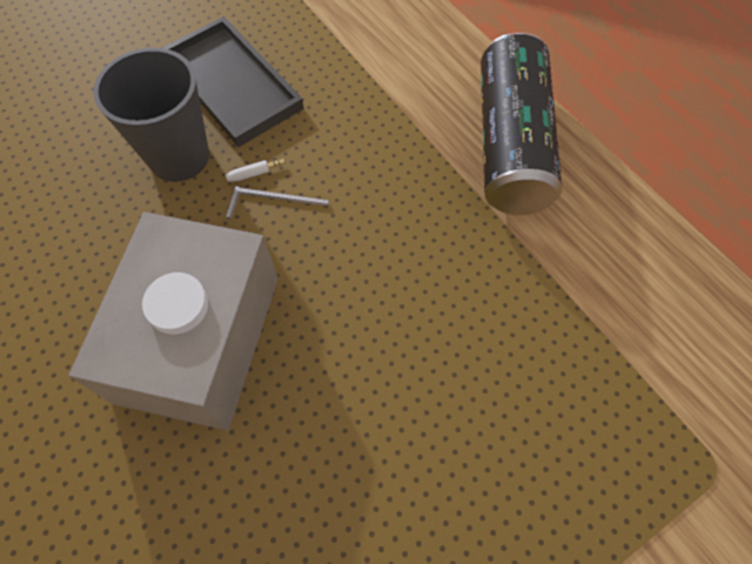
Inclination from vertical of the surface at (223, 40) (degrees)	89
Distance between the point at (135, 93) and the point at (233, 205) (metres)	0.10
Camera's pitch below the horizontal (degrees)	64
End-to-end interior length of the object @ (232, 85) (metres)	0.11
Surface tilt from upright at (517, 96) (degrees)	77
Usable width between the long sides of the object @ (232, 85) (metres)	0.05
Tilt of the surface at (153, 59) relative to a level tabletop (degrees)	82
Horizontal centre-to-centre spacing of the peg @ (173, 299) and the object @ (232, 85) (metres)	0.23
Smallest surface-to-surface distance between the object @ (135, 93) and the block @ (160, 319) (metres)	0.06
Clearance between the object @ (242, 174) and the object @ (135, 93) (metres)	0.02
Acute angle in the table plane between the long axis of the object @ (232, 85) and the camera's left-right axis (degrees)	52
